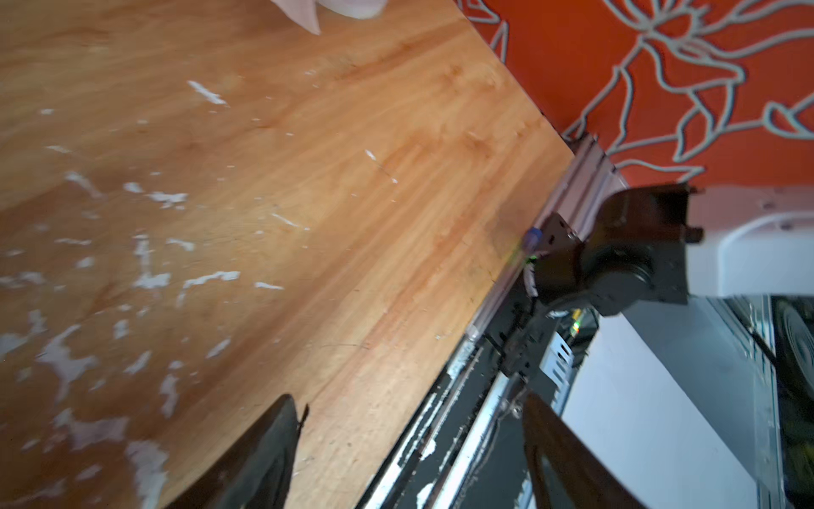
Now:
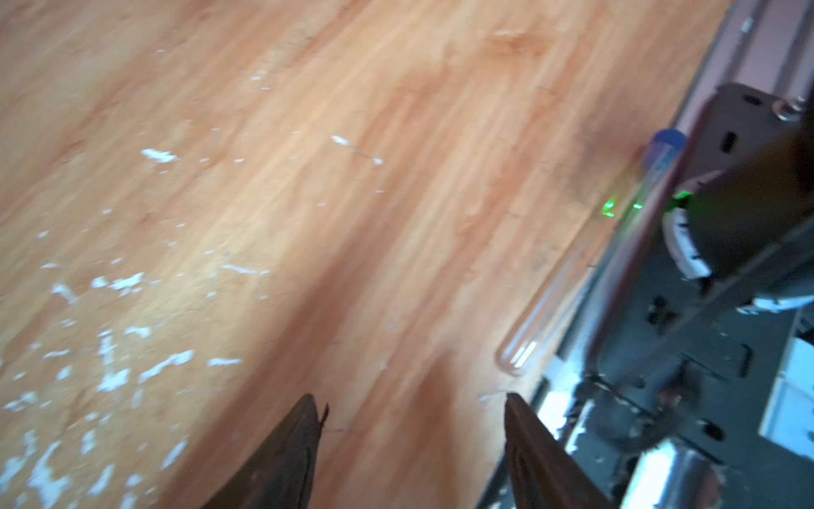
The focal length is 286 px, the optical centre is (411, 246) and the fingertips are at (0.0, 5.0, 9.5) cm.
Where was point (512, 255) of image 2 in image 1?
[460, 264]
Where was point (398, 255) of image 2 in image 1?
[401, 245]
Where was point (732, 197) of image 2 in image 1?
[550, 265]
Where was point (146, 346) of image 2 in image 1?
[191, 258]
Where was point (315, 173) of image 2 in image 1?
[351, 171]
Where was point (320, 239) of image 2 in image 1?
[351, 219]
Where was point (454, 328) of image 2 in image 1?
[427, 297]
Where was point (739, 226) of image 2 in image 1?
[553, 277]
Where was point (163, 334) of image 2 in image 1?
[209, 252]
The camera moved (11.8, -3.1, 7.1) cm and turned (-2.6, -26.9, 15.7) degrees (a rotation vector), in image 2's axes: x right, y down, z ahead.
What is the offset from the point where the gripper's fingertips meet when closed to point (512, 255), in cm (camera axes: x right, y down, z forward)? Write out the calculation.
Same point in image 1: (460, 264)
Lens distortion: small
Without the rotation = (460, 264) rotated by (2.6, 26.9, -15.7) degrees = (624, 215)
Disparity in x = 624 - 512 = 112 px
Pixels from centre = 624 - 411 = 213 px
Depth = (focal length · move right - pixels from centre · move ahead) / disparity = (286 · 11.8 - 213 · 7.1) / 112 = (3374.8 - 1512.3) / 112 = 1862.5 / 112 = 16.6 cm
Right of the camera = (x - centre x) · depth / focal length = (512 - 411) · 16.6 / 286 = 5.9 cm
Down from the camera = (y - centre y) · depth / focal length = (255 - 246) · 16.6 / 286 = 0.5 cm
Offset = (right, down, depth) - fingertips = (5.9, 0.5, 16.6) - (0.0, 5.0, 9.5) = (5.9, -4.5, 7.1) cm
If I closed now, would that point be between the fingertips? no
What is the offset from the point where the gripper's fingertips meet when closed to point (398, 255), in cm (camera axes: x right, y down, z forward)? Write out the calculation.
Same point in image 1: (401, 245)
Lens distortion: small
Without the rotation = (401, 245) rotated by (2.6, 26.9, -15.7) degrees = (540, 214)
Disparity in x = 540 - 398 = 142 px
Pixels from centre = 540 - 411 = 129 px
Depth = (focal length · move right - pixels from centre · move ahead) / disparity = (286 · 11.8 - 129 · 7.1) / 142 = (3374.8 - 915.9) / 142 = 2458.9 / 142 = 17.3 cm
Right of the camera = (x - centre x) · depth / focal length = (398 - 411) · 17.3 / 286 = -0.8 cm
Down from the camera = (y - centre y) · depth / focal length = (255 - 246) · 17.3 / 286 = 0.5 cm
Offset = (right, down, depth) - fingertips = (-0.8, 0.5, 17.3) - (0.0, 5.0, 9.5) = (-0.8, -4.5, 7.8) cm
If I closed now, would that point be between the fingertips? no
